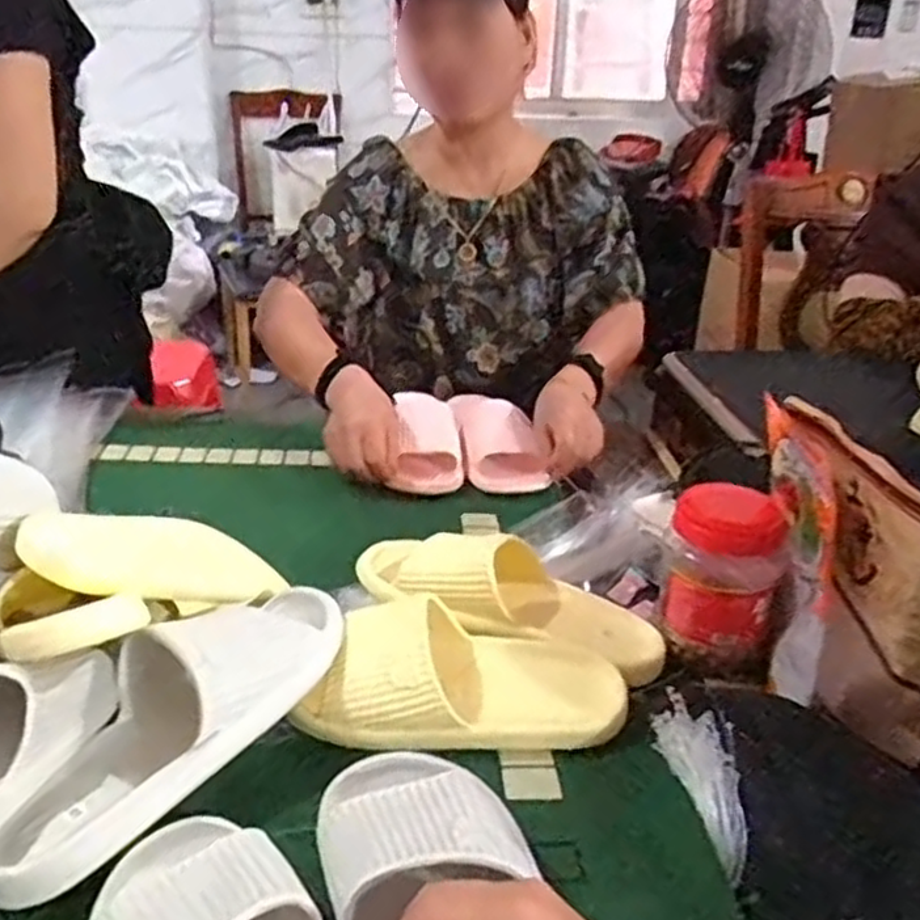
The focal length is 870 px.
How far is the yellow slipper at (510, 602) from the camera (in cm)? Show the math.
Opposite edges: (364, 551), (666, 655)
Real size across the line of sight ≈ 26.6 cm
Size in the image = √((666 - 364)² + (655 - 551)²) = 319 px
Distance from the camera = focal length × real size / size in the image = 870 × 26.6 / 319 = 72.5 cm
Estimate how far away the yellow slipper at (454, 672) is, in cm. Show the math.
Opposite edges: (293, 708), (628, 708)
Real size across the line of sight ≈ 24.9 cm
Size in the image = 628 - 293 = 335 px
Distance from the camera = focal length × real size / size in the image = 870 × 24.9 / 335 = 64.7 cm
